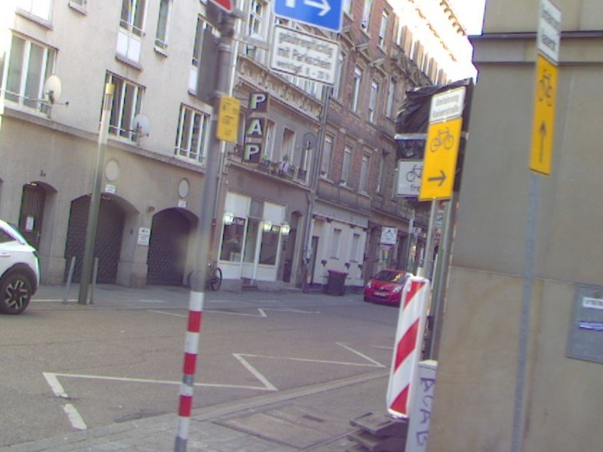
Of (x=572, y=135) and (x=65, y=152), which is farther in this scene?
(x=65, y=152)

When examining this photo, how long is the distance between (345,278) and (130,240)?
14.4 m

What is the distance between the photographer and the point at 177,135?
21.9 meters

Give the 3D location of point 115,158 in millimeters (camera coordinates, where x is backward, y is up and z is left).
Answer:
(-19557, 1667, 4849)

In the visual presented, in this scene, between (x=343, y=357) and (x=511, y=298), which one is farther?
(x=343, y=357)

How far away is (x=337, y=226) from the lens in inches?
1334

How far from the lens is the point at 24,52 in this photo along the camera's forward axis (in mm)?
16508

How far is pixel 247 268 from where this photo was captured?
27.5 meters

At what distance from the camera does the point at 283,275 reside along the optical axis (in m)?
29.4

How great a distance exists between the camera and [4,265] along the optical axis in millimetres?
12153

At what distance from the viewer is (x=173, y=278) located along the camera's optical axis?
23564mm

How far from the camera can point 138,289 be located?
66.4ft

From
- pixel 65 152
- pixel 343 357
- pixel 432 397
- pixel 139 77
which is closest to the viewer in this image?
pixel 432 397

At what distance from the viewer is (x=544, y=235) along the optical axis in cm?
467

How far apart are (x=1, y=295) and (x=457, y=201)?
8.83 m

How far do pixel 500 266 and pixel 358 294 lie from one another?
31.3 metres

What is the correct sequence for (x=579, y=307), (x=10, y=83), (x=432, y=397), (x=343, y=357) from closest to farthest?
(x=579, y=307) → (x=432, y=397) → (x=343, y=357) → (x=10, y=83)

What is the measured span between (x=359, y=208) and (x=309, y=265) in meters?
5.07

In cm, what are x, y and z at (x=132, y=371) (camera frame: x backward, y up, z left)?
(-841, -160, 192)

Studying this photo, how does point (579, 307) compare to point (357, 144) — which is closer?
point (579, 307)

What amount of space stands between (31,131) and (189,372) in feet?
32.5

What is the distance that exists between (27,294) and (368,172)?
25850 mm

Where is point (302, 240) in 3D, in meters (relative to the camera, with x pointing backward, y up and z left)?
(-30.65, -0.57, -0.03)
